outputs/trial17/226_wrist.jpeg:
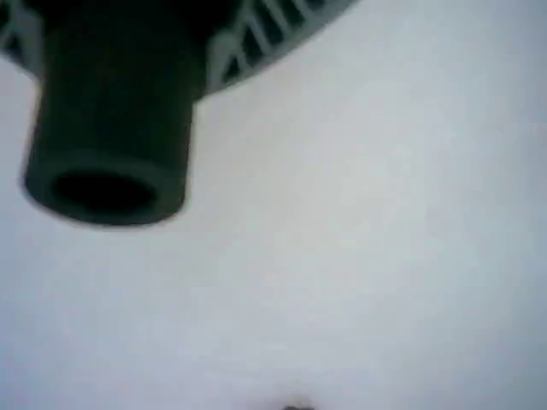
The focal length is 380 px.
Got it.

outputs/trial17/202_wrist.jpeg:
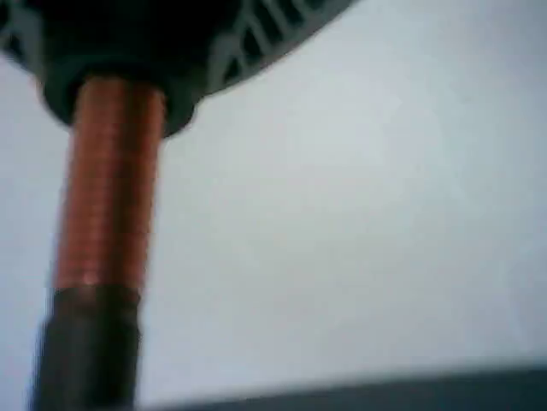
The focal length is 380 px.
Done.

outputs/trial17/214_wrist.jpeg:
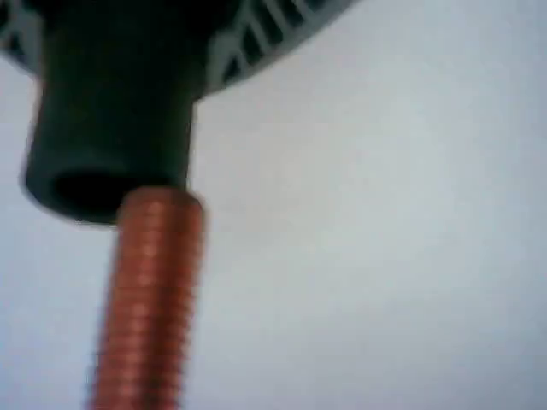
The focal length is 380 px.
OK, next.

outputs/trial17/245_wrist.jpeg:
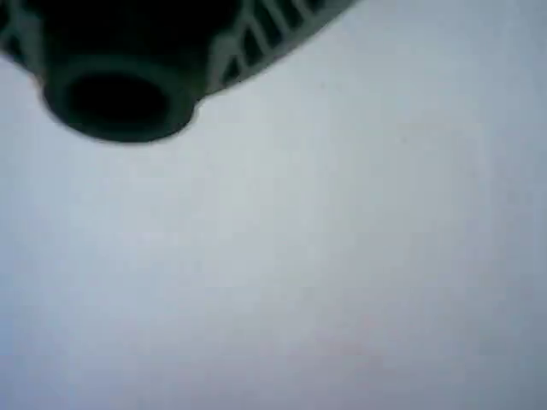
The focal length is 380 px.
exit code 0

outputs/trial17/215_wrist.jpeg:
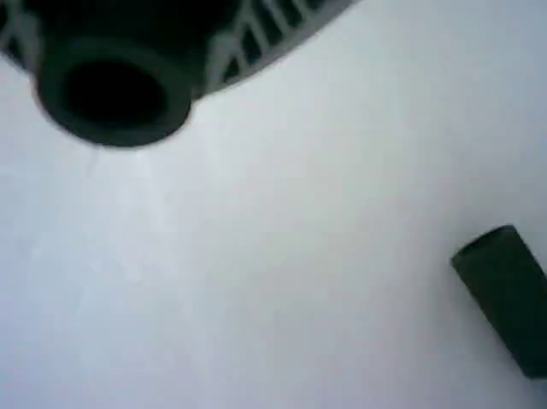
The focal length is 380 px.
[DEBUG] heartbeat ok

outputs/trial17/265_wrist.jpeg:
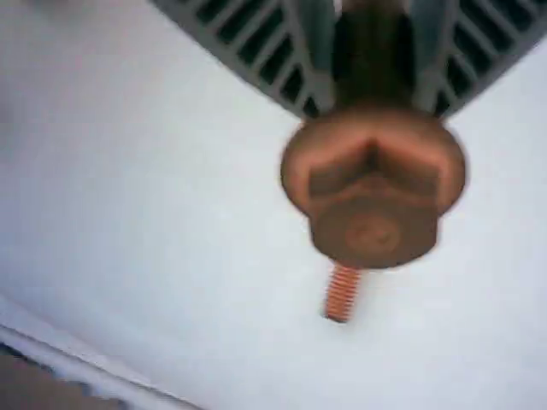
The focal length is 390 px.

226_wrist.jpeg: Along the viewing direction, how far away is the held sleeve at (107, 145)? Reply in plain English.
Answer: Approximately 6.1 centimeters.
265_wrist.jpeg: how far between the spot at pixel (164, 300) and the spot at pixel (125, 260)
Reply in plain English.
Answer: About 3.9 centimeters.
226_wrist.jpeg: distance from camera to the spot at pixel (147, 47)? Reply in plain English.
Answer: Around 6.7 centimeters.
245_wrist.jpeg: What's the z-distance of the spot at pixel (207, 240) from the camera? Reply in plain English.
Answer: I'd estimate 24.2 centimeters.
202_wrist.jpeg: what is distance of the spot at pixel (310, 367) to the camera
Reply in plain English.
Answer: 22.3 centimeters or so.
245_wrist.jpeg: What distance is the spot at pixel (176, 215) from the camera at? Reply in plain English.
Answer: It's roughly 23.8 centimeters from the lens.
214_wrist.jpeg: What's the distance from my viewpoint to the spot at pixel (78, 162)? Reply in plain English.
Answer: The depth is 6.2 centimeters.
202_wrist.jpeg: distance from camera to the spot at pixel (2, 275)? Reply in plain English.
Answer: It's 23.3 centimeters away.
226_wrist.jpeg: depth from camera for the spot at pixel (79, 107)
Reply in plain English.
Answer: Looks like 6.2 centimeters.
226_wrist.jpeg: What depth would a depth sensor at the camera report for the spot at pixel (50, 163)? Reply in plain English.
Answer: Approximately 6.2 centimeters.
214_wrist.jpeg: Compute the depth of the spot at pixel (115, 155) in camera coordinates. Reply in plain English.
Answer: Roughly 6.1 centimeters.
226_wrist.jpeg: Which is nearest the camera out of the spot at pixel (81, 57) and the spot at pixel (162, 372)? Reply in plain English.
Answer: The spot at pixel (81, 57) is closer to the camera.
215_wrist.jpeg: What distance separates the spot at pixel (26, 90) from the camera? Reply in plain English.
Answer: Maybe 21.9 centimeters.
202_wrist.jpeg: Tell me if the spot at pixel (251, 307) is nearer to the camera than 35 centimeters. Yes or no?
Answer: yes
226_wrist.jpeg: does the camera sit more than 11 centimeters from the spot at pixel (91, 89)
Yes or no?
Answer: no
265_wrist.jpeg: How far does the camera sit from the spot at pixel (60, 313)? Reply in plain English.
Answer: The depth is 26.0 centimeters.
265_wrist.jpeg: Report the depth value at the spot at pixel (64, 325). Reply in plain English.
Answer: Around 26.0 centimeters.
